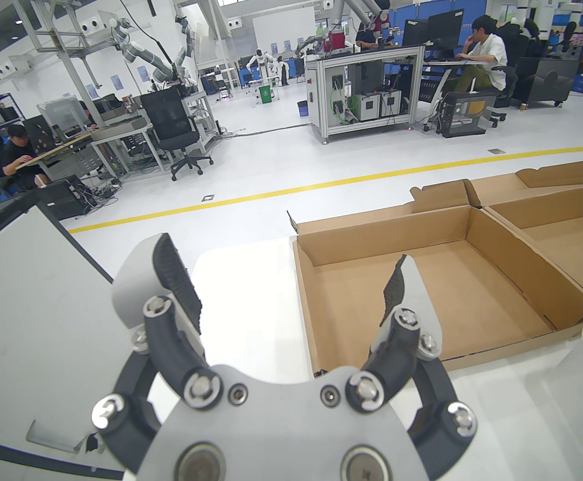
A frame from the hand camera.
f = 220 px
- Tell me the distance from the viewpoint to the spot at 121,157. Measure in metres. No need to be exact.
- ~3.5 metres
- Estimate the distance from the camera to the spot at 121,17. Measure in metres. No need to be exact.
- ~2.7 metres
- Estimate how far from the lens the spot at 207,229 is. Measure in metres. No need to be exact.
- ~1.9 metres
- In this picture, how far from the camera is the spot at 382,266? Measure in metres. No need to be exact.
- ~0.4 metres
